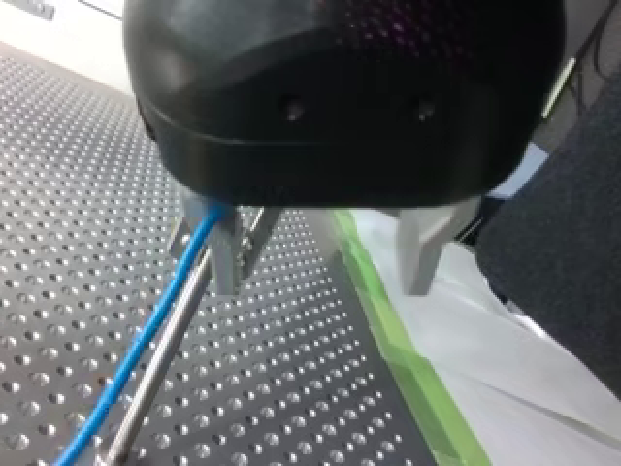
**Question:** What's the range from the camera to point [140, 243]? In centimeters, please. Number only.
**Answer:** 43.3

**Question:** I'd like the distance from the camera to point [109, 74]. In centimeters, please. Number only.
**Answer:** 90.2

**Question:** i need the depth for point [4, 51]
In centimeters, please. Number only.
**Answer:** 70.5

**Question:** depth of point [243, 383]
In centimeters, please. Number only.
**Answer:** 33.9

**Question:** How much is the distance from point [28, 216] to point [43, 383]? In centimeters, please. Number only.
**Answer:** 16.1

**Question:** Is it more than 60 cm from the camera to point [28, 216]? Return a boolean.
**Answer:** false

